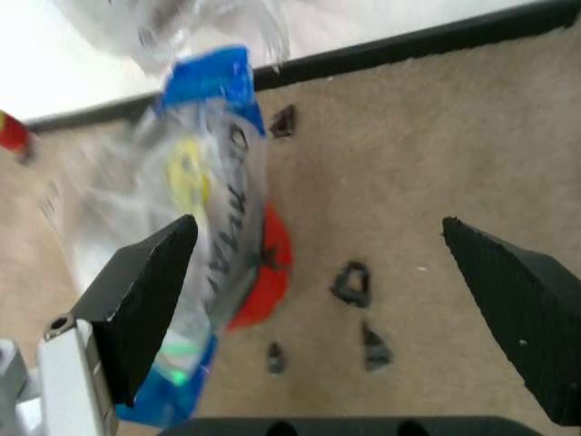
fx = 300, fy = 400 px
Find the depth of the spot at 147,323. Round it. Approximately 9 centimeters
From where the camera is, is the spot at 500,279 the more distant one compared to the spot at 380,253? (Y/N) N
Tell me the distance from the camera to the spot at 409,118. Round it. Approximately 53 centimeters
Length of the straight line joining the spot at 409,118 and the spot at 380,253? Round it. Approximately 19 centimeters
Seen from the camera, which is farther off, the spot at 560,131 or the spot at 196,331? The spot at 560,131
